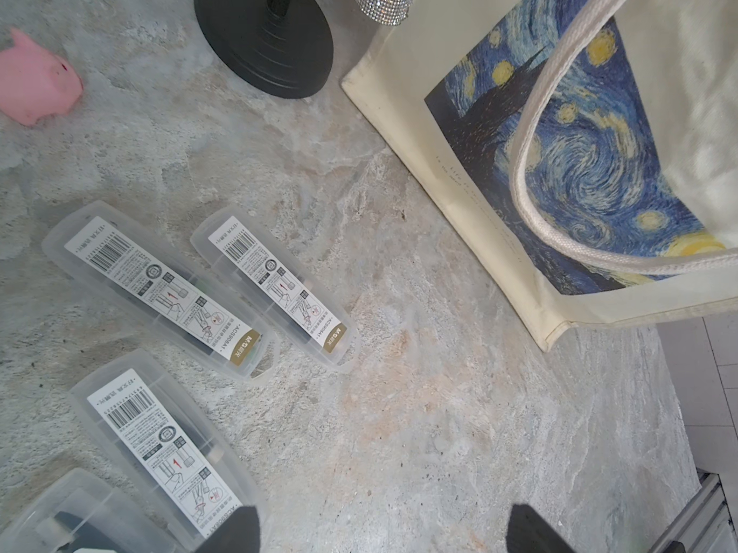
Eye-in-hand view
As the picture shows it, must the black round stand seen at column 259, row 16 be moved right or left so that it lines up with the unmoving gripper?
right
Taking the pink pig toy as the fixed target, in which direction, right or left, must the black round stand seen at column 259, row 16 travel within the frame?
left
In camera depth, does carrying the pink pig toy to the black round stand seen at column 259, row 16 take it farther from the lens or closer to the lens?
farther
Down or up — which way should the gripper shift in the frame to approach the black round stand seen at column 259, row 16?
up
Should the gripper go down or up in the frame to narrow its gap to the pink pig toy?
up
